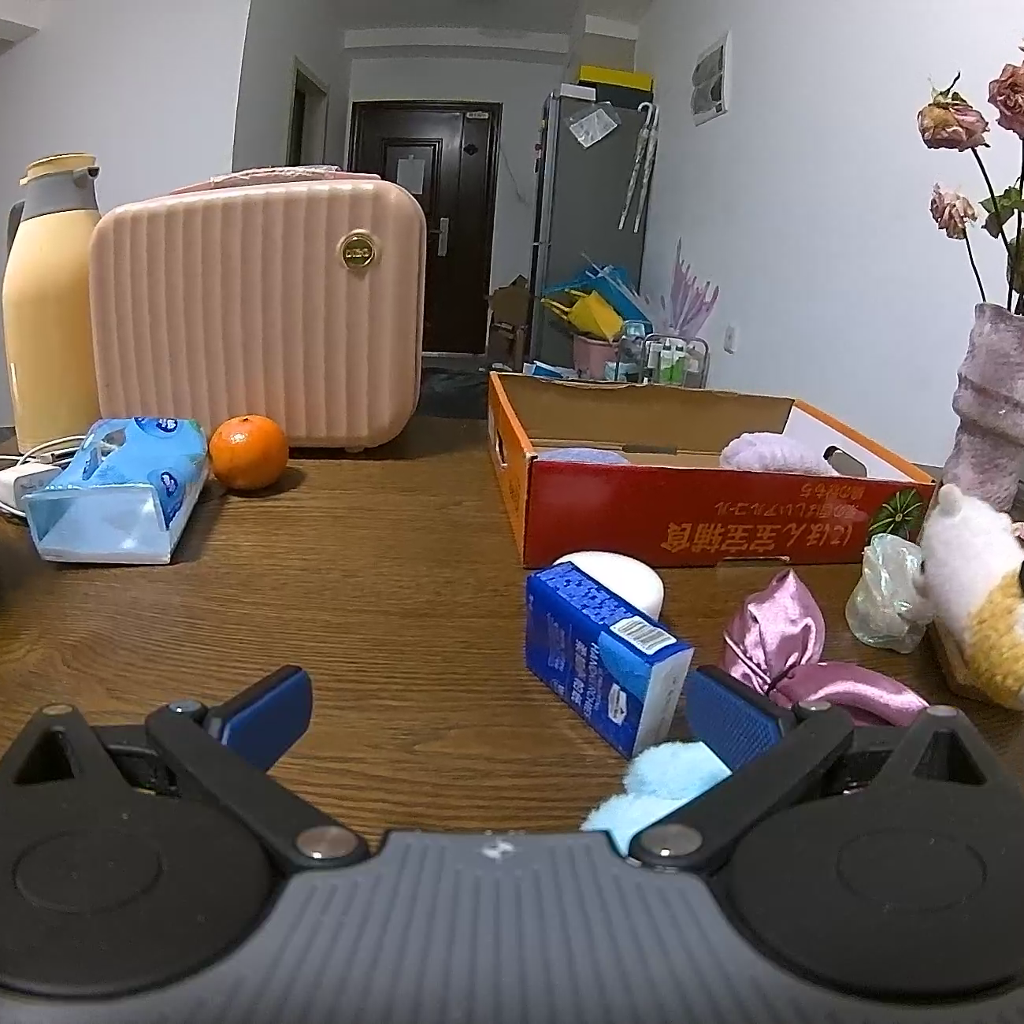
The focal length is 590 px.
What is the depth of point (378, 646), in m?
0.28
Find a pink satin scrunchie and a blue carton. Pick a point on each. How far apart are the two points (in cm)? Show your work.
Pink satin scrunchie: at (788, 647), depth: about 22.7 cm
Blue carton: at (599, 662), depth: about 22.1 cm
Offset in the image plane: about 8.5 cm
Depth offset = 22.7 - 22.1 = 0.6 cm
Straight-line distance = sqrt(offset in the image plane^2 + depth offset^2) = sqrt(8.5^2 + 0.6^2) = 8.5 cm
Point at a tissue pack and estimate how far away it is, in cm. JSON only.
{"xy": [119, 493], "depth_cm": 29.9}
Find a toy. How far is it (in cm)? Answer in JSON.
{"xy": [993, 591], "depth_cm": 19.2}
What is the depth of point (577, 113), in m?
2.44
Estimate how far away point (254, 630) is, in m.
0.28
